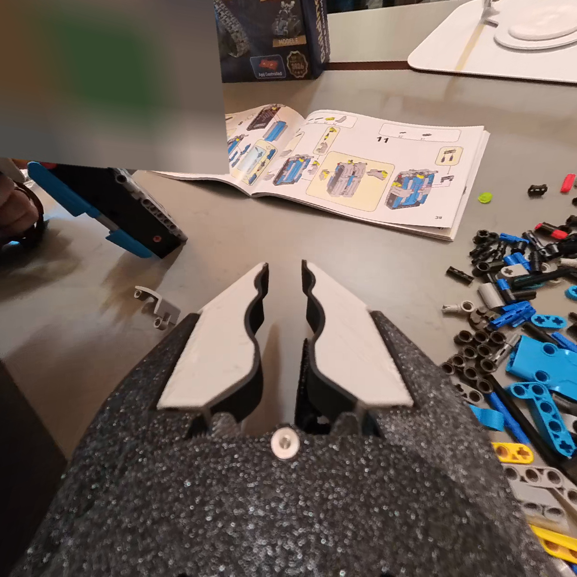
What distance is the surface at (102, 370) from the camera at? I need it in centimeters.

roughly 19.9 cm

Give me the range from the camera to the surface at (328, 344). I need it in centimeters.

roughly 8.0 cm

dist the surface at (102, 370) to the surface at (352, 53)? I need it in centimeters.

roughly 49.0 cm

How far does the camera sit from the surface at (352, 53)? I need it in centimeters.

roughly 34.2 cm

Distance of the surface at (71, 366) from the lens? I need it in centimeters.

roughly 20.8 cm

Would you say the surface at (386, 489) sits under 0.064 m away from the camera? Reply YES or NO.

YES

